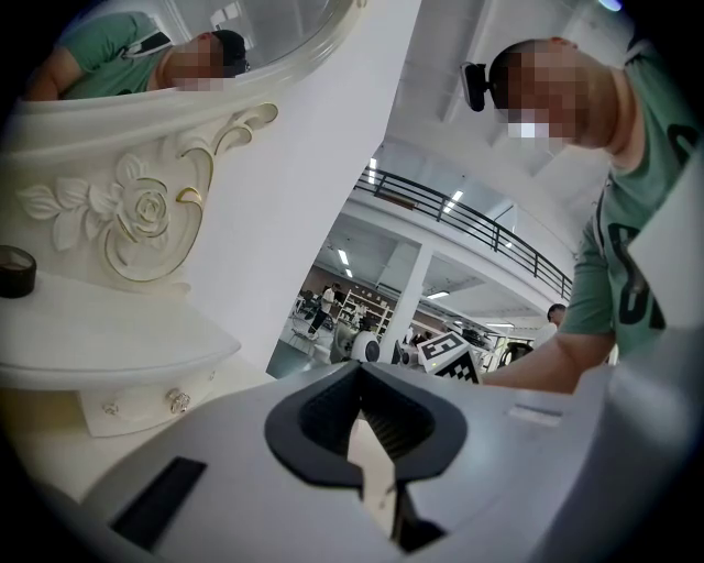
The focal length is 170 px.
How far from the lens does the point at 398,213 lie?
104.37 inches

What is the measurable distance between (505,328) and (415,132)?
5897 millimetres

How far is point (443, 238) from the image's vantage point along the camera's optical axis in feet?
8.533

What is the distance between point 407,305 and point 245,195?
8.014 feet

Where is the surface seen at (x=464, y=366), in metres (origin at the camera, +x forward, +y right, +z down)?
(0.161, 0.130, 0.101)

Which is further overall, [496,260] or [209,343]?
[496,260]

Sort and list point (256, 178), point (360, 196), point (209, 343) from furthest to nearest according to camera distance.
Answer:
point (360, 196) → point (256, 178) → point (209, 343)

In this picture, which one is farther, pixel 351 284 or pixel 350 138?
pixel 351 284

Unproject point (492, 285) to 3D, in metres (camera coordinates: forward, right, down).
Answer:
(2.593, 2.592, 0.093)

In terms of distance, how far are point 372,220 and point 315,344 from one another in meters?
2.288

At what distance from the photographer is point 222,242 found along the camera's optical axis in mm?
237

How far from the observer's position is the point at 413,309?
2.397 m

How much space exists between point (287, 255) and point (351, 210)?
8.431 ft

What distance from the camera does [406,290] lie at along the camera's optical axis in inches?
96.71

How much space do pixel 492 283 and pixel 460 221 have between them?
4.426 ft

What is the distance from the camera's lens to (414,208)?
2900 mm

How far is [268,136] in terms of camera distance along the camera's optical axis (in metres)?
0.214

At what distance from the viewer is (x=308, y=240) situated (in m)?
0.593

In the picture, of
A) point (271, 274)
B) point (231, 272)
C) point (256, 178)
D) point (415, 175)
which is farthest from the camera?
point (415, 175)

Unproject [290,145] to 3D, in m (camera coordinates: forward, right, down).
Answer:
(0.273, -0.129, -0.276)

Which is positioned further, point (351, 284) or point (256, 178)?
point (351, 284)

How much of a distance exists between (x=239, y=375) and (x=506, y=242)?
14.452 feet

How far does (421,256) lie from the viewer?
255.7 centimetres
